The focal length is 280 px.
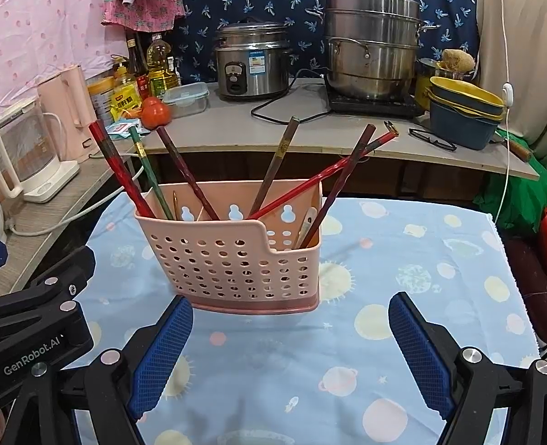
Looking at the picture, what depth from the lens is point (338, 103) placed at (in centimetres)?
72.0

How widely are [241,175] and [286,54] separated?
42.7 cm

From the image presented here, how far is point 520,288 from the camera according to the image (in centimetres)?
58.5

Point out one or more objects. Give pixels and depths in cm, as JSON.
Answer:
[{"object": "counter", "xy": [312, 136], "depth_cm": 63.6}, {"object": "pink perforated utensil holder", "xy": [239, 264], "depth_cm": 27.9}, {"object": "rice cooker", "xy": [251, 61], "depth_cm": 75.8}]

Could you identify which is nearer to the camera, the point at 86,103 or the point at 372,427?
the point at 372,427

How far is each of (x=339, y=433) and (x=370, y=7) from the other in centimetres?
82.6

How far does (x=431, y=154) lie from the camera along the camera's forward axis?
56.1cm

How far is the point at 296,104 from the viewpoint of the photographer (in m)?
0.81

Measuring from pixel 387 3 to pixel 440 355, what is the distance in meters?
0.77

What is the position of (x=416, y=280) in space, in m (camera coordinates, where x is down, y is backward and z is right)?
(0.080, -0.343, 0.194)

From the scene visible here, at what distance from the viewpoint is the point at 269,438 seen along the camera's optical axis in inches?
8.52

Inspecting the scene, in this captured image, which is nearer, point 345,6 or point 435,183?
point 345,6

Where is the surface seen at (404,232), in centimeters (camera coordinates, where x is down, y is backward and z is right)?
(1.7, -41.5, 20.8)

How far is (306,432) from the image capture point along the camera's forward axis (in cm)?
21.8

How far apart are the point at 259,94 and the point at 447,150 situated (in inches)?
23.03

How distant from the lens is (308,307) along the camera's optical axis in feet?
1.08

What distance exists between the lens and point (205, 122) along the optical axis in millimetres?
751

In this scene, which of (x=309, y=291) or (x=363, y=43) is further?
(x=363, y=43)
